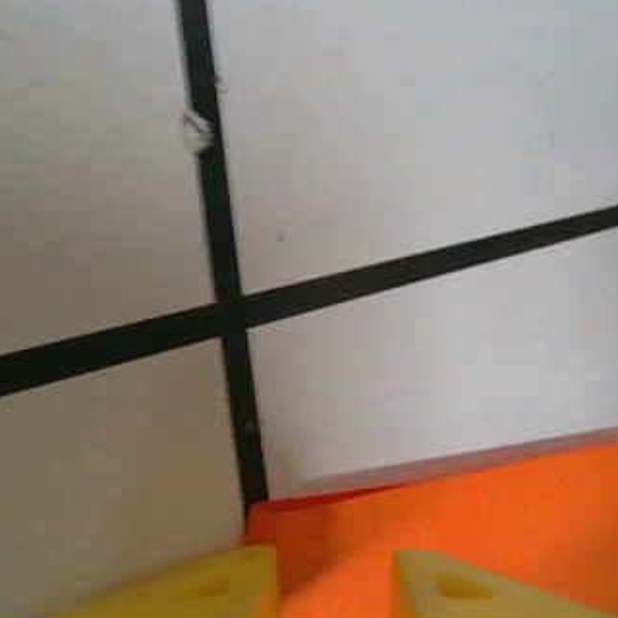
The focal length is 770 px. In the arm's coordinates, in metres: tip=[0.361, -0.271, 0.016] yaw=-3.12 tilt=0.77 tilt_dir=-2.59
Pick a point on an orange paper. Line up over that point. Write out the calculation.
Orange paper: at (557, 524)
Where the gripper would land: (302, 570)
Gap right in the image ≈ 0.056 m
Gap up in the image ≈ -0.007 m (measured parallel to the ground, though from here the point appears above the landing spot)
Image right, in the arm's axes = (cos(yaw), sin(yaw)) = (cos(-3.12), sin(-3.12)) = (-1.000, -0.022)
Image up, in the arm's axes = (-sin(yaw), cos(yaw)) = (0.022, -1.000)
Move = gap right × image right + gap up × image up = 0.056 × (-1.000, -0.022) + (-0.007) × (0.022, -1.000) = (-0.056, 0.006) m
Target = tip + move = (0.361, -0.271) + (-0.056, 0.006) = (0.305, -0.265) m
Distance to move = √((-0.056)² + 0.006²) = 0.056 m
Lined up before the move (within 0.02 m)? 0.056 ≥ 0.02, so no
